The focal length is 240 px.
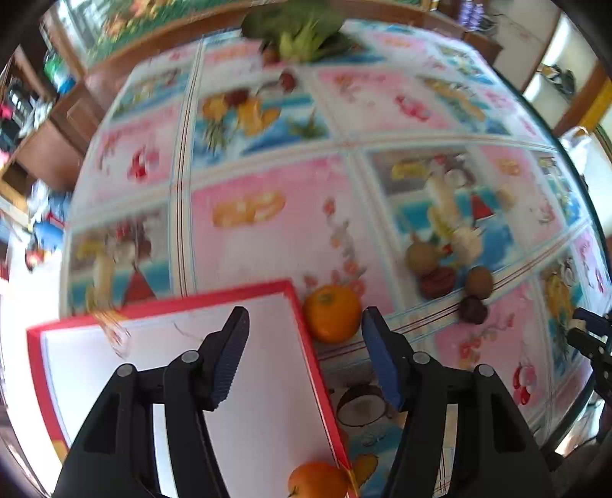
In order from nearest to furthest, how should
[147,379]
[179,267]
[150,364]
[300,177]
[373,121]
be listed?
[147,379]
[150,364]
[179,267]
[300,177]
[373,121]

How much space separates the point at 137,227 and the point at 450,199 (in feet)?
0.85

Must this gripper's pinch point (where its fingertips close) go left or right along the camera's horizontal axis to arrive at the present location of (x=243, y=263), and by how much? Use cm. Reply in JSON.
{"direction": "left", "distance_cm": 3.9}

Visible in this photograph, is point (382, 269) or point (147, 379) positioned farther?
point (382, 269)

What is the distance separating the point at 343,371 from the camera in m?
0.13

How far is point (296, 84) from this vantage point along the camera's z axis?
0.21 m

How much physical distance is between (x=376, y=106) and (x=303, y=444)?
0.950ft

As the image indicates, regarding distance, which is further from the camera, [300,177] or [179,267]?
[300,177]

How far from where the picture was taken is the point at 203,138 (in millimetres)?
188

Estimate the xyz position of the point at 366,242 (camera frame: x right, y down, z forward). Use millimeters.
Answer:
(42, -7, 153)

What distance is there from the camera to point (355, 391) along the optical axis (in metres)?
0.12

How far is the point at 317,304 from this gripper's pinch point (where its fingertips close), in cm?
1.6

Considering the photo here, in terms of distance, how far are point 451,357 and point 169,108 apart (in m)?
0.37

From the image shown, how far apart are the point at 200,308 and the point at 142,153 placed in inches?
7.05

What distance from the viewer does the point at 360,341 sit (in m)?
0.13

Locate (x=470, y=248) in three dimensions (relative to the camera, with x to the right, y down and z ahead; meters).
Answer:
(0.111, -0.003, 0.128)

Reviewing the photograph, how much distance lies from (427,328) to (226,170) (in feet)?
0.62

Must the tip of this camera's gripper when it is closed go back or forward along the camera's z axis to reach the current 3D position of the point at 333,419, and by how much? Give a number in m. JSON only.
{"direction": "back", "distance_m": 0.037}

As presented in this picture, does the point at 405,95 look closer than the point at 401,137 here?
No

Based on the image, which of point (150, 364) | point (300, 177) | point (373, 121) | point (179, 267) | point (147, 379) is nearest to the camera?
point (147, 379)

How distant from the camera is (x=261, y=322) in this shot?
133mm

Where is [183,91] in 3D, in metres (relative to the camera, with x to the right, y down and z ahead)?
(-0.154, -0.206, 0.221)

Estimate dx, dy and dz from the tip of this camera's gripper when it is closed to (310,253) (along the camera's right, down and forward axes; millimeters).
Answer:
(5, -34, 20)

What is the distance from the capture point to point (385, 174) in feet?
0.56

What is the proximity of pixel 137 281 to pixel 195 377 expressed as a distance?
0.12 meters

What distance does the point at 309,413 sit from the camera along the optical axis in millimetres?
114

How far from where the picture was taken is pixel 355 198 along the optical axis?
16.3 cm
